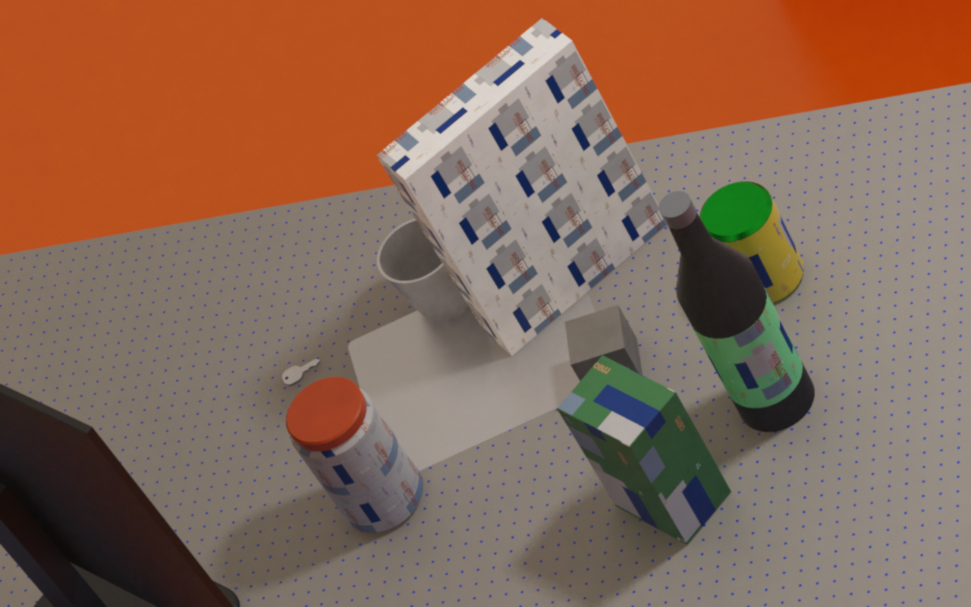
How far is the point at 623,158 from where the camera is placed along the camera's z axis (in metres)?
3.295

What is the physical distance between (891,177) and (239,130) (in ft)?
6.330

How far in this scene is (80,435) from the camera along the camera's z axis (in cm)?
278.8

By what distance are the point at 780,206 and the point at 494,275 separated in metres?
0.302

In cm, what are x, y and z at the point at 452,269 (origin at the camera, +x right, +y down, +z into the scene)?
(-3.2, -3.3, 327.7)

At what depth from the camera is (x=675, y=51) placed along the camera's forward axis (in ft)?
15.808

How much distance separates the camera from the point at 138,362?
139.40 inches

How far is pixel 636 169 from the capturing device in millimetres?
3312

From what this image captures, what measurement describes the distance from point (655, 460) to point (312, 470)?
36.7cm

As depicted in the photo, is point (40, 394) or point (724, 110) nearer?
point (40, 394)

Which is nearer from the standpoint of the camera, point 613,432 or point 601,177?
point 613,432

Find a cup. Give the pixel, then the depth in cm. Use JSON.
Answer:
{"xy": [419, 273], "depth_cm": 343.1}

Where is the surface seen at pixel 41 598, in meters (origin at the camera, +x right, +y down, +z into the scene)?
(-0.449, 0.298, 3.370)

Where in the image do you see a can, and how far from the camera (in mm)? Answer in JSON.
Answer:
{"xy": [755, 234], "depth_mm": 3184}

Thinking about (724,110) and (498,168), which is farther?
(724,110)

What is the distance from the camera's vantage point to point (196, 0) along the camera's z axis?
5.291 meters

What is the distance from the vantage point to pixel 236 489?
11.074ft

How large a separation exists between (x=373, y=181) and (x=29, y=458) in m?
1.964

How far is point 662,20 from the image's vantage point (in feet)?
15.967
